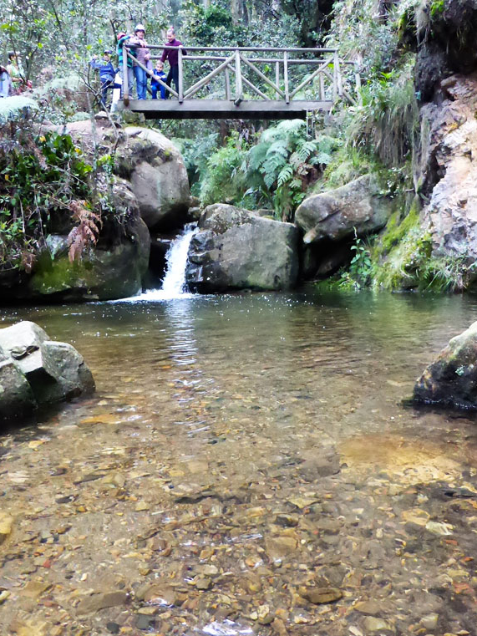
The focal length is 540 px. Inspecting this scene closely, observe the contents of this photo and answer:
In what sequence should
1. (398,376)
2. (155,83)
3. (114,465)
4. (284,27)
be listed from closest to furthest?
1. (114,465)
2. (398,376)
3. (155,83)
4. (284,27)

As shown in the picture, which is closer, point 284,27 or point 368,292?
point 368,292

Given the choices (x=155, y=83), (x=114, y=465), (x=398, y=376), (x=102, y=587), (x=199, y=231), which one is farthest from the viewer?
(x=155, y=83)

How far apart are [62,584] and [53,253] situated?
8.05 m

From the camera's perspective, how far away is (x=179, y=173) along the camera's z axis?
11285 millimetres

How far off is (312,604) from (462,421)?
161cm

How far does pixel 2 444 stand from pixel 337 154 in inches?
410

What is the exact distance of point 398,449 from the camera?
2.36 m

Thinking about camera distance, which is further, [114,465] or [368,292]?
[368,292]

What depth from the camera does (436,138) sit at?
884 cm

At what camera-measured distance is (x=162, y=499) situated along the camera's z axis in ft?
6.53

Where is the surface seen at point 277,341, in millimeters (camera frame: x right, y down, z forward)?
(364, 219, 4992)

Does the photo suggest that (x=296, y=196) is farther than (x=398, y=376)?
Yes

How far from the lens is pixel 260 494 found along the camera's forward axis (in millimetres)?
1996

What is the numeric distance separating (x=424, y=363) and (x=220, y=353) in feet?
5.31

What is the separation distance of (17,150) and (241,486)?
8.19m

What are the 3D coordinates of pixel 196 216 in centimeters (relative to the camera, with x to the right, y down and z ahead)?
(-96, -235, 1274)

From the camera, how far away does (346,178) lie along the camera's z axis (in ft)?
35.5

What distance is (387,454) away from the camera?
2314mm

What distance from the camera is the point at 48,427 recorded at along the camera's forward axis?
111 inches

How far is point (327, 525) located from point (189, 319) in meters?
5.06

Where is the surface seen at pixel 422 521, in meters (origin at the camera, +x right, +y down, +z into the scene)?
(0.61, 0.68, 1.75)

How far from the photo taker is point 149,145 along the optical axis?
11052 millimetres
